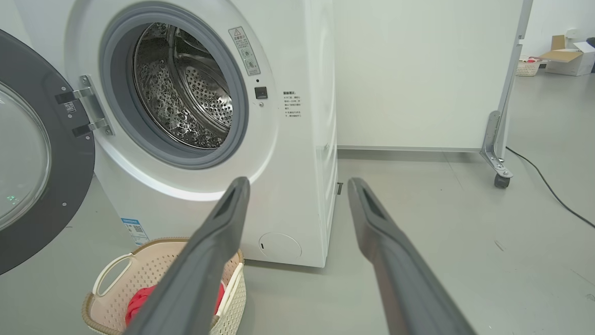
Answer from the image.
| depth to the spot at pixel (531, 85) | 2005 mm. |
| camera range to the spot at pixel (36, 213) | 426 mm. |
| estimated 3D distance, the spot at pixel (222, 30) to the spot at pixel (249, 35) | 48 mm. |
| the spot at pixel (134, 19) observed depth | 429 mm. |
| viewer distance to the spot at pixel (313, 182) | 492 mm. |
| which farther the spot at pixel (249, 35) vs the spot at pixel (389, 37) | The spot at pixel (389, 37). |
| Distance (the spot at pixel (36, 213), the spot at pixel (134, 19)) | 398 mm. |
